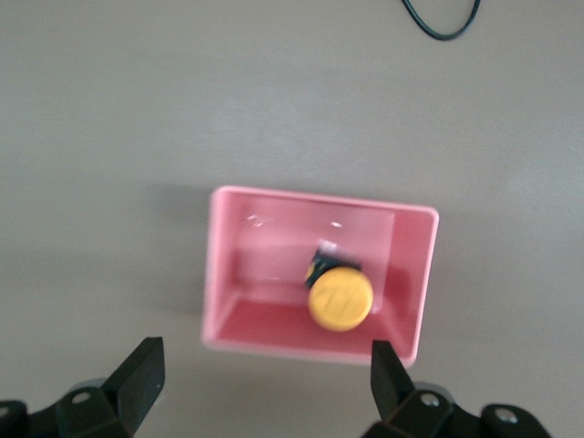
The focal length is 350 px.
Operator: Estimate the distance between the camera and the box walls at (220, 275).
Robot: around 0.25m
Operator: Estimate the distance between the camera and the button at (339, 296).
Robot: around 0.23m
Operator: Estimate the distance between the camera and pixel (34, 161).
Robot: around 0.29m
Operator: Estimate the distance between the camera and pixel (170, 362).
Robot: around 0.32m
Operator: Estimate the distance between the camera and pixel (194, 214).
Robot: around 0.30m
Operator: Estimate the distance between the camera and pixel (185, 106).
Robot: around 0.28m
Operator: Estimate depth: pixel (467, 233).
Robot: around 0.30m
